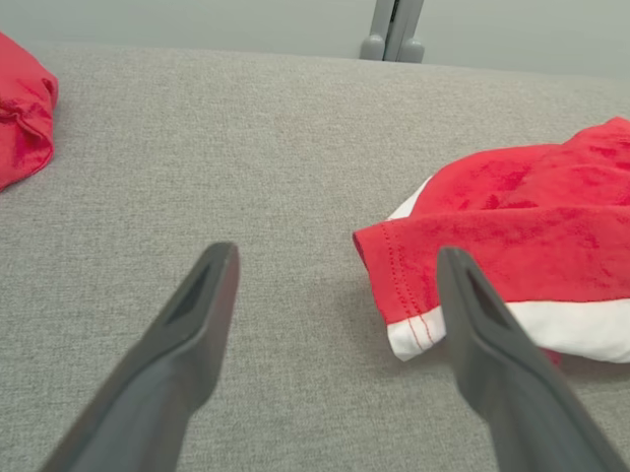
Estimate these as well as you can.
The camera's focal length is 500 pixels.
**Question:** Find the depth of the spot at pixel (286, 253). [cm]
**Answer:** 26.2 cm

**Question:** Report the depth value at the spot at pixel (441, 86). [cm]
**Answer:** 43.4 cm

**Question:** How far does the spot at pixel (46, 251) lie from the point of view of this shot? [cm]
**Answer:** 24.2 cm

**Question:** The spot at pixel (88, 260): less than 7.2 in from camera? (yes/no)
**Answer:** no

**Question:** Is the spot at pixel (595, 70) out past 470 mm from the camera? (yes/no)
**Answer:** yes

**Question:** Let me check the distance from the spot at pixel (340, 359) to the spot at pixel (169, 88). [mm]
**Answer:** 244 mm

